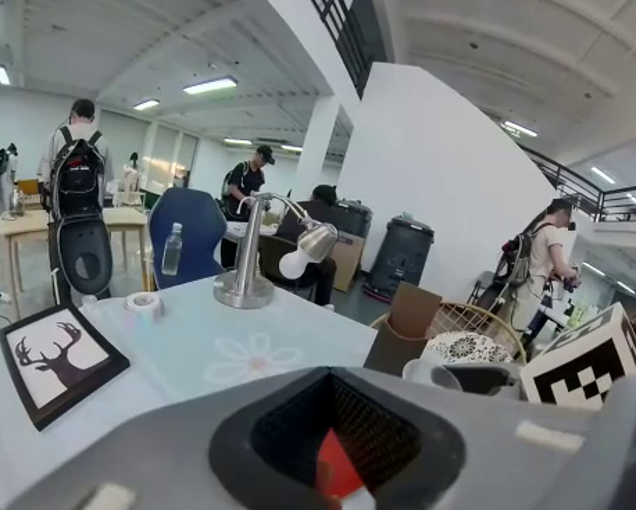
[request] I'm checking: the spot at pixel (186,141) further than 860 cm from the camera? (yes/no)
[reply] No
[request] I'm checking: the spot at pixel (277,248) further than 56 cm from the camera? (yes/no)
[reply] Yes
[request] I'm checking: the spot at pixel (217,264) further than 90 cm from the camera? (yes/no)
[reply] Yes
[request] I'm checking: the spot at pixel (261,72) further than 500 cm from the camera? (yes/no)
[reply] No
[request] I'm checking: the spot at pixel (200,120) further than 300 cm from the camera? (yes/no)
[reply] Yes
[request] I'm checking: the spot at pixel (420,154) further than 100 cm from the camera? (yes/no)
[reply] Yes
